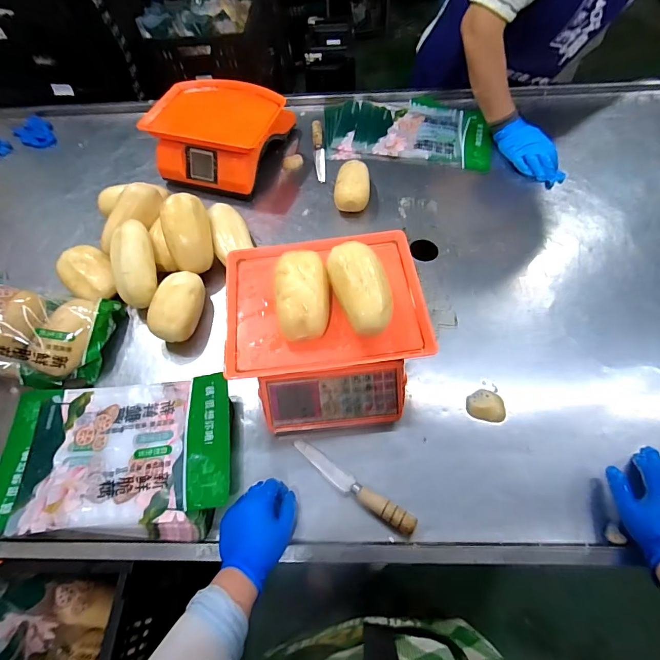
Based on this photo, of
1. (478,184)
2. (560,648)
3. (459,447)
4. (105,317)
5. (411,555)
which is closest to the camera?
(411,555)

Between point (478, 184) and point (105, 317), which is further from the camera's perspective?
point (478, 184)

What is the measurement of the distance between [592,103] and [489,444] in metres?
1.027

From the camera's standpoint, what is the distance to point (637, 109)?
1.020 m

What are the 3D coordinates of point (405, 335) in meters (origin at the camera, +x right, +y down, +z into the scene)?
(0.109, 0.009, 0.561)

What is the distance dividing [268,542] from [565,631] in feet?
3.994

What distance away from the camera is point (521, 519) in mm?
552

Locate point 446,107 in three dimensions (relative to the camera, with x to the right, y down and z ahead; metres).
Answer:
(0.321, -0.611, 1.058)

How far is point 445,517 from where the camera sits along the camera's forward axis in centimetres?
55.3

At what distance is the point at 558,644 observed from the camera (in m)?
1.156

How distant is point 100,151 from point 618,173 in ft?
4.371

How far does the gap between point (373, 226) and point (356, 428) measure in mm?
451

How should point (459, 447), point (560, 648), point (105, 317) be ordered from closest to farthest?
point (459, 447), point (105, 317), point (560, 648)

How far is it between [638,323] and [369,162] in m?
0.667

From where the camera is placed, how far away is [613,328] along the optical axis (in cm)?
69.2

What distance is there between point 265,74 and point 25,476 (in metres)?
1.785

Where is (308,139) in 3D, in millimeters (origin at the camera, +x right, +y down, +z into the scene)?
(-58, -504, 1017)

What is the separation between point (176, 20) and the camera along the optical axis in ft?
4.589

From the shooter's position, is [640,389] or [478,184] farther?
[478,184]

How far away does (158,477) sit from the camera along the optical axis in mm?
553

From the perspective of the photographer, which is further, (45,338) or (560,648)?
(560,648)

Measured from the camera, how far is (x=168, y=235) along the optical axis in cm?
72.4

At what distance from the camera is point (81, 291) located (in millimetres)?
721
